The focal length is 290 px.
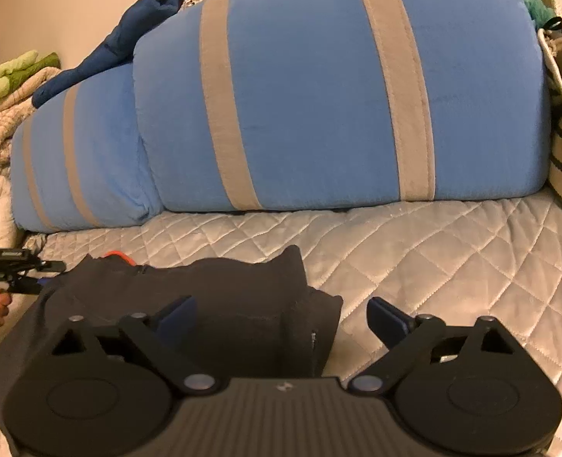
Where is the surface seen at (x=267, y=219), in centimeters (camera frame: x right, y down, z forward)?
(-1.8, -1.1, 36.8)

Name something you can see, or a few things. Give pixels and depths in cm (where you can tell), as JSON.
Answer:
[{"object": "quilted bedcover", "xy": [439, 263], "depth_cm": 21.8}, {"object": "dark grey garment", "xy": [223, 298]}, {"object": "navy cloth", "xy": [130, 35], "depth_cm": 35.3}, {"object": "orange cord", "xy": [129, 260]}]

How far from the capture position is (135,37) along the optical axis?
357 mm

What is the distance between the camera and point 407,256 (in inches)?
9.21

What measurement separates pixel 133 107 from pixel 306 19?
0.316 meters

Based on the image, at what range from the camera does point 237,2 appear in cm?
27.3

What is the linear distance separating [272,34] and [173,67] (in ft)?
0.485

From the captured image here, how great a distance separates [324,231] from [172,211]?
0.276 metres

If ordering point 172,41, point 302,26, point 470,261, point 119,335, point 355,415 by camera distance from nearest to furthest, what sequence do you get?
point 355,415 → point 119,335 → point 470,261 → point 302,26 → point 172,41

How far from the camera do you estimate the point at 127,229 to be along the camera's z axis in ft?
1.556

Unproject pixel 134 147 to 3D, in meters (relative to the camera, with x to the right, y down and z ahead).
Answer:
(-0.241, -0.134, 0.418)

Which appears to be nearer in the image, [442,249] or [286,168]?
[442,249]

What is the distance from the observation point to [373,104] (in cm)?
26.4

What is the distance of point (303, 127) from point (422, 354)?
272 mm

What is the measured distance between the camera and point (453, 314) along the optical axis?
0.182 metres

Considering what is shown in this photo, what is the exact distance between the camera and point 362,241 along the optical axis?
268mm

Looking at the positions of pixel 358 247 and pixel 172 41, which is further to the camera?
pixel 172 41

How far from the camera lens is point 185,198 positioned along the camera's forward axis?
1.352 ft
